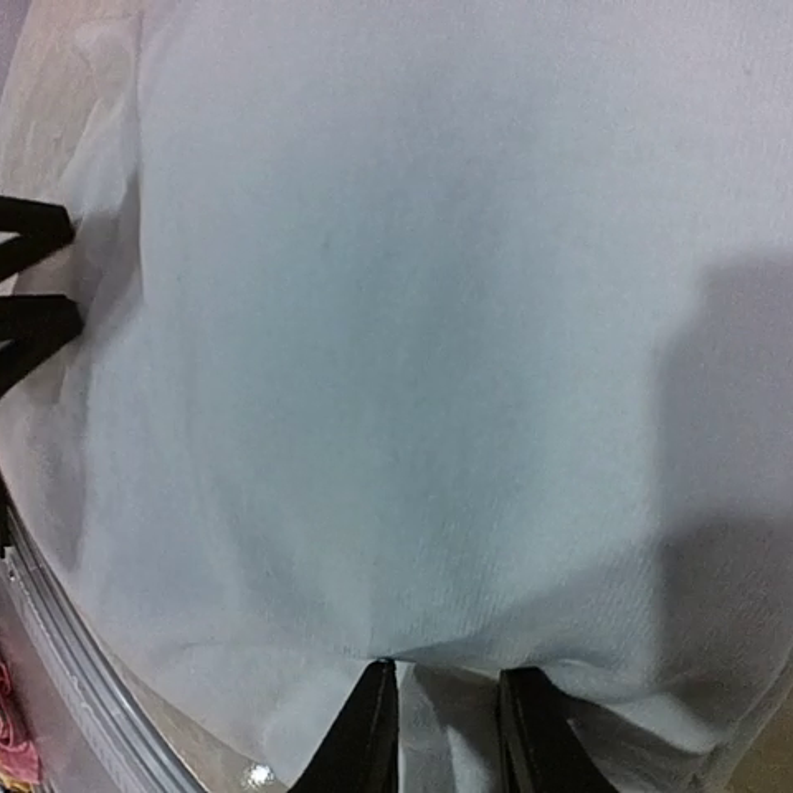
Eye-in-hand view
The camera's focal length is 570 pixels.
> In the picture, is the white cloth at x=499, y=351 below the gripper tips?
no
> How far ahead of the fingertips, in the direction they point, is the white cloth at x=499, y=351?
1.9cm
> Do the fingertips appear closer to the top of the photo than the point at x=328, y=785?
yes
